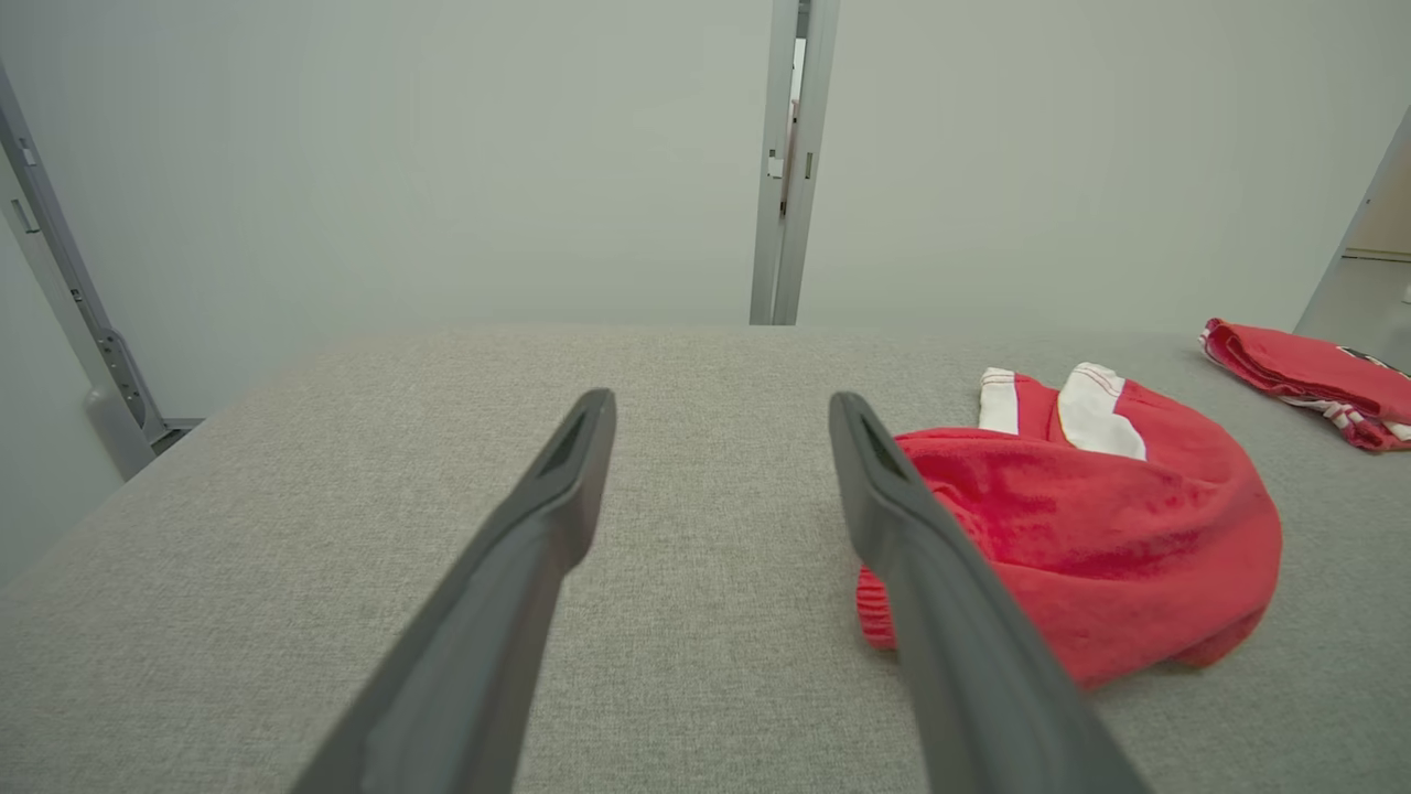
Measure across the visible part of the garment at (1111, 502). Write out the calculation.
Actual size ≈ 20.9 cm
Edge pixels: (1014, 373), (1225, 654)
Apparent size = √((1225 - 1014)² + (654 - 373)²) = 351 px
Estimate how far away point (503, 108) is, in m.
0.70
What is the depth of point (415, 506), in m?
0.29
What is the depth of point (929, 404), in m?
0.40
